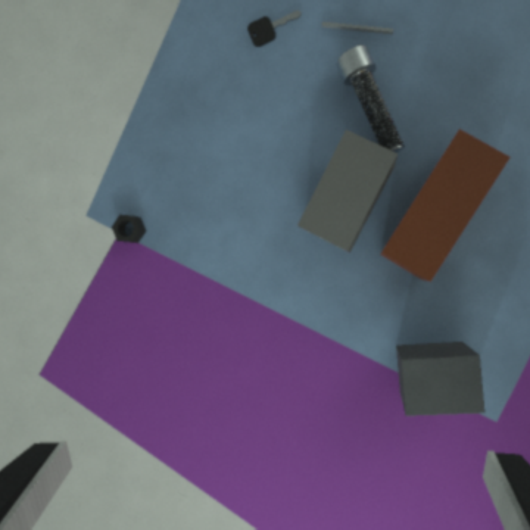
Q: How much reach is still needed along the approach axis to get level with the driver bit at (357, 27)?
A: Approximately 380 mm
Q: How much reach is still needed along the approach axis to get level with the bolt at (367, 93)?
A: Approximately 336 mm
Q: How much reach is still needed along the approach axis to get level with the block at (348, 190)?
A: Approximately 284 mm
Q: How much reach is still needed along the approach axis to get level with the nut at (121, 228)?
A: Approximately 334 mm
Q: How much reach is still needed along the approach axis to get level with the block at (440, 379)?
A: Approximately 206 mm
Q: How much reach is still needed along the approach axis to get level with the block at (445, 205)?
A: Approximately 257 mm
